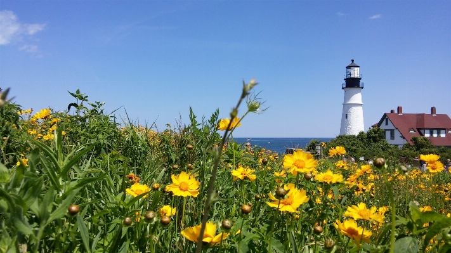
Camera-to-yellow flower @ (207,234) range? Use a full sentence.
The camera is separated from the yellow flower @ (207,234) by 61.5 centimetres.
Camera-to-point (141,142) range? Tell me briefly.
The camera is separated from point (141,142) by 68.2 centimetres.
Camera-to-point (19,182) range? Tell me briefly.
The camera is separated from point (19,182) by 61.2 centimetres.
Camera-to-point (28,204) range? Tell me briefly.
The camera is separated from point (28,204) by 61.0 centimetres.
